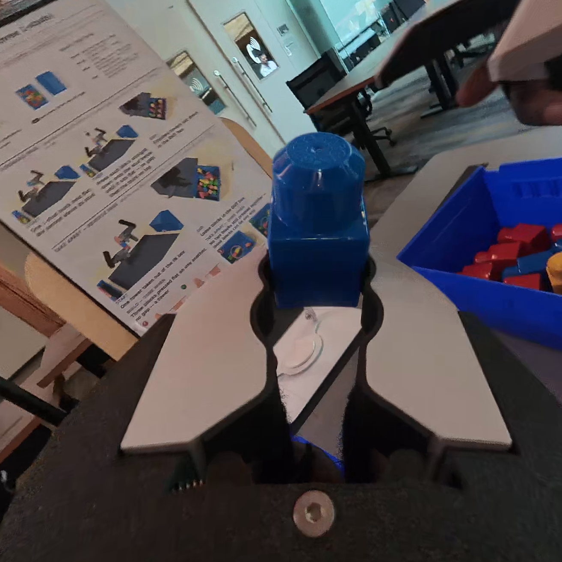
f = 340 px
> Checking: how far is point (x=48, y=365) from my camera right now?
154.6 cm.
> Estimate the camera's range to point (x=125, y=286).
44.7 cm.
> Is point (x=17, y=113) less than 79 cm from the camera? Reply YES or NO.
YES.
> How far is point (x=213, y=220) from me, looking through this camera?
48.4 cm.
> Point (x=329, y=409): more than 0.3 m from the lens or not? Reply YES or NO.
YES.
